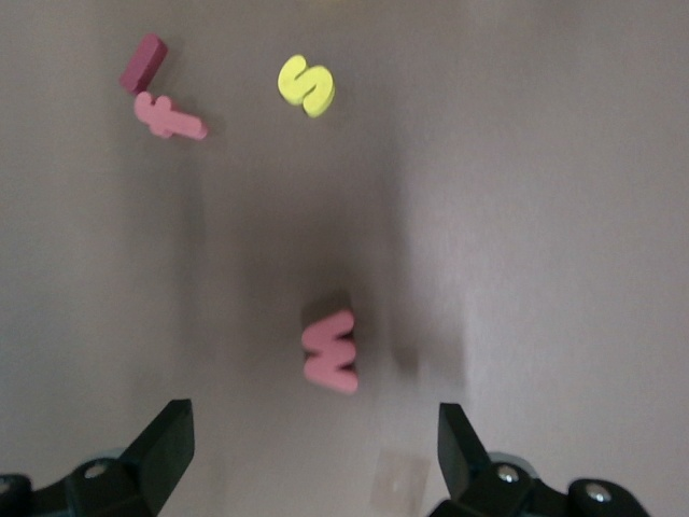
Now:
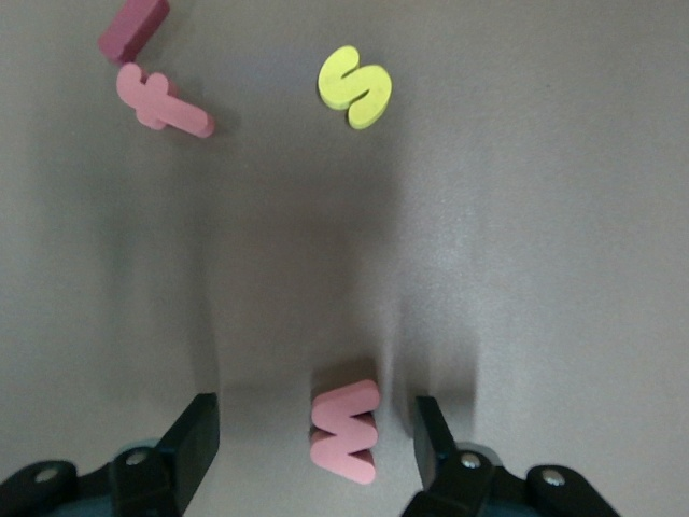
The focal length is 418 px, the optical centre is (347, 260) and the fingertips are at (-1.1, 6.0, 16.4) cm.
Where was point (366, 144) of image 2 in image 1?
[321, 127]
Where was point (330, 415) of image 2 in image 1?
[317, 340]
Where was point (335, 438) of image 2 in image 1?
[322, 359]
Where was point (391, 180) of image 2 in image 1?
[343, 152]
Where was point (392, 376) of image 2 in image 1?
[371, 311]
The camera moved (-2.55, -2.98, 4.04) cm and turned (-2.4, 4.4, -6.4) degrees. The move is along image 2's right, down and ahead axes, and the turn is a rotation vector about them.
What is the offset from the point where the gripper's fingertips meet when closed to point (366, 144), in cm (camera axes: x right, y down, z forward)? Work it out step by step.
In image 1: (321, 127)
Lens distortion: small
With the camera's turn undone = (321, 127) rotated by (2.4, -4.4, 6.4) degrees = (304, 103)
Shift in x = 304 - 366 = -62 px
Pixels from centre = 304 - 347 = -43 px
Depth = (focal length × move right - pixels from centre × move ahead) / shift = (418 × (-2.55) - (-43) × 4.04) / (-62) = (-1065.9 - (-173.72)) / (-62) = -892.18 / (-62) = 14.4 cm
Right of the camera = (x - centre x) × depth / focal length = (366 - 347) × 14.4 / 418 = 0.7 cm
Down from the camera = (y - centre y) × depth / focal length = (144 - 260) × 14.4 / 418 = -4.0 cm
Offset = (right, down, depth) - fingertips = (0.7, -4.0, 14.4) - (-1.1, 6.0, 16.4) = (1.8, -10.0, -2.0) cm
Between the fingers? no
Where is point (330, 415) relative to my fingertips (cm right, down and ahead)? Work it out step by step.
In image 1: (317, 340)
Lens distortion: small
With the camera's turn undone = (317, 340) rotated by (2.4, -4.4, 6.4) degrees = (277, 317)
Shift in y = 317 - 415 = -98 px
Pixels from centre = 317 - 260 = 57 px
Depth = (focal length × move down - pixels from centre × move ahead) / shift = (418 × (-2.98) - 57 × 4.04) / (-98) = (-1245.64 - 230.28) / (-98) = -1475.92 / (-98) = 15.1 cm
Right of the camera = (x - centre x) × depth / focal length = (330 - 347) × 15.1 / 418 = -0.6 cm
Down from the camera = (y - centre y) × depth / focal length = (415 - 260) × 15.1 / 418 = 5.6 cm
Offset = (right, down, depth) - fingertips = (-0.6, 5.6, 15.1) - (-1.1, 6.0, 16.4) = (0.5, -0.4, -1.3) cm
Between the fingers? yes
